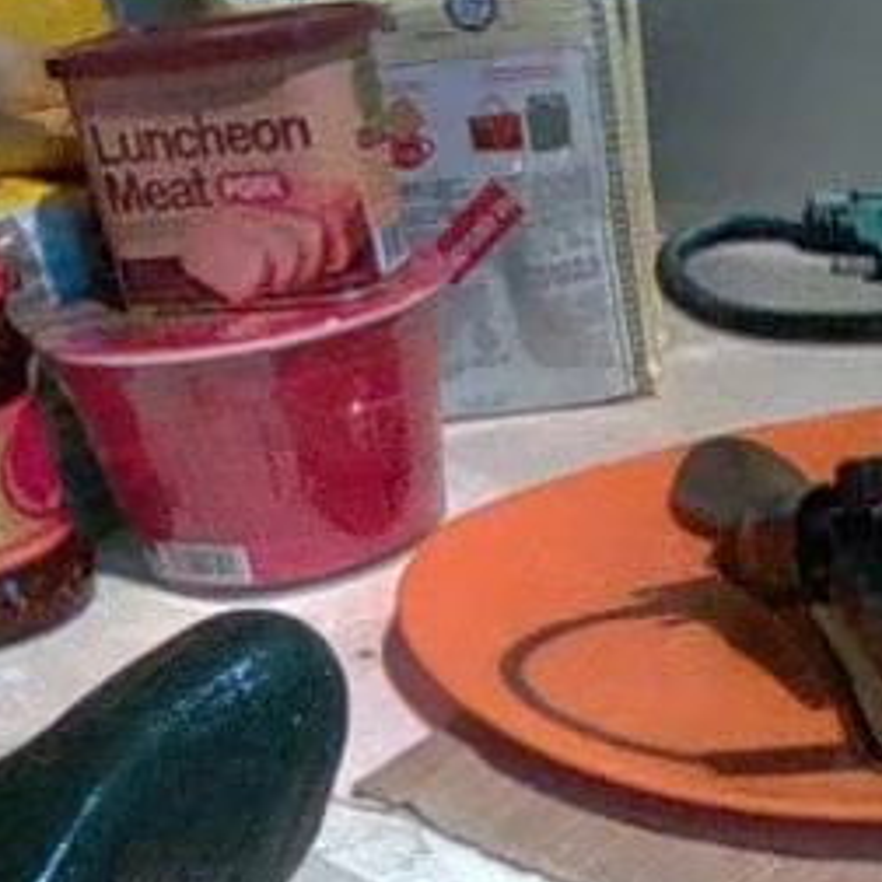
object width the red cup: 10.1 cm
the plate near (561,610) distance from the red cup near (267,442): 10.0 cm
